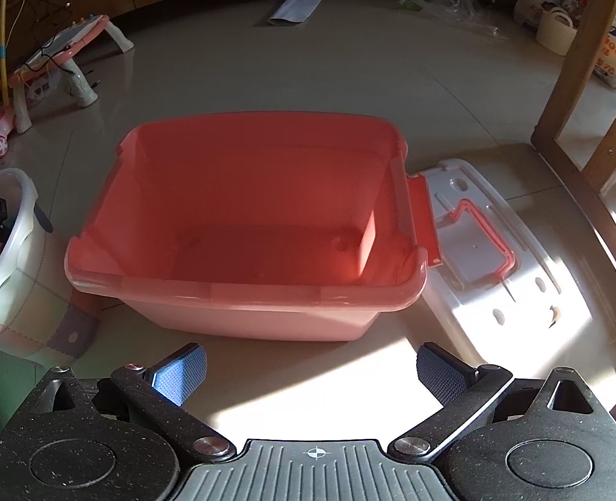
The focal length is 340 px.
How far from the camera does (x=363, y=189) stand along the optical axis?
14.18 inches

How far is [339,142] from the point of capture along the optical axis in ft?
1.06

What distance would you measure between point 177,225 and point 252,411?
0.24 metres

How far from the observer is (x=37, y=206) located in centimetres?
25.1

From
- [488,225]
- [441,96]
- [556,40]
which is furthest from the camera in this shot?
[556,40]

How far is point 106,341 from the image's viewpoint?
0.34 m

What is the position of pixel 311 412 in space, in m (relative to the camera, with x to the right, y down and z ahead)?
(0.003, 0.160, 0.312)

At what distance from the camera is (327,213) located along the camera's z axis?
399 millimetres

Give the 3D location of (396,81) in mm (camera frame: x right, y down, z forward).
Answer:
(180, -351, 627)

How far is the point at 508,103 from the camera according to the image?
613mm

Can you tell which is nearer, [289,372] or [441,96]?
[289,372]

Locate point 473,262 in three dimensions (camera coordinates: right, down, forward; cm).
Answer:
(20.3, 1.3, 38.3)

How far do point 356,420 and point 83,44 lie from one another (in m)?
0.92

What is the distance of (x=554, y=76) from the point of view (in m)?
0.74

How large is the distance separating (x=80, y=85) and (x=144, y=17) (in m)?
0.63

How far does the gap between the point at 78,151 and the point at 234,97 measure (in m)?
0.33

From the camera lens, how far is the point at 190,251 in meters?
0.40

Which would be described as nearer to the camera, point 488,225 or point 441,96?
point 488,225

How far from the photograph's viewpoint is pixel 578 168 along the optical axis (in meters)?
0.43

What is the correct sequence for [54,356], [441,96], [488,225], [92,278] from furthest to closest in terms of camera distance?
[441,96], [488,225], [54,356], [92,278]

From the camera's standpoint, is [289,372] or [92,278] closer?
[92,278]

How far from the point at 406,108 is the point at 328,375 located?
486 mm

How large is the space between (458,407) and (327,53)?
79.6 cm
